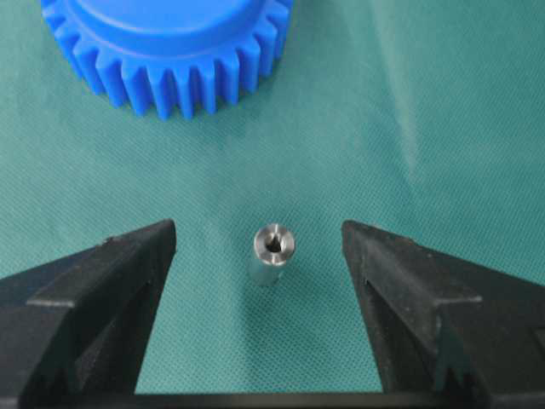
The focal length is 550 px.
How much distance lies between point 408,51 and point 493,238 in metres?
0.082

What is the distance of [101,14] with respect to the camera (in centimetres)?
17.7

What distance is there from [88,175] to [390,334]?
0.126m

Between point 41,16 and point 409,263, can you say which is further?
point 41,16

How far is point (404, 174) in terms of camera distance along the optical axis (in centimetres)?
20.9

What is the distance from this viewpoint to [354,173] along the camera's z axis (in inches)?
8.19

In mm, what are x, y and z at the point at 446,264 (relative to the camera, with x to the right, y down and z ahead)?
(36, 11, 112)

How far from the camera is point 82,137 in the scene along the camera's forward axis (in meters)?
0.205

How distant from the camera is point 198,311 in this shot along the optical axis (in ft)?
0.620

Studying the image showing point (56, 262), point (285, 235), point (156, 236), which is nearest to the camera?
point (56, 262)

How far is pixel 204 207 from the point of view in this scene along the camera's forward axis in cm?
20.0

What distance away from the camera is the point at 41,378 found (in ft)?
0.258

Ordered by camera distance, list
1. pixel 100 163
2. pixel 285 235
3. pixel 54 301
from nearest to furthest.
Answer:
pixel 54 301 < pixel 285 235 < pixel 100 163

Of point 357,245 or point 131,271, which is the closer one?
point 131,271

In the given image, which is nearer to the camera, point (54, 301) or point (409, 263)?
point (54, 301)

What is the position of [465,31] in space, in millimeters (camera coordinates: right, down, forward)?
(82, -76, 230)

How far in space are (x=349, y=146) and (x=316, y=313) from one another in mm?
65

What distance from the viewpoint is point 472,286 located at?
99 millimetres

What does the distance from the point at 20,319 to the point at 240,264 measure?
0.376ft

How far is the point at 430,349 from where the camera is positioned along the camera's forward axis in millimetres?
96

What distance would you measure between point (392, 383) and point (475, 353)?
4.4 cm

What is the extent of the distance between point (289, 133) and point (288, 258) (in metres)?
0.070

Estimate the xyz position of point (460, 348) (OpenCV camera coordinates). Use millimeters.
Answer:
(30, 22, 88)
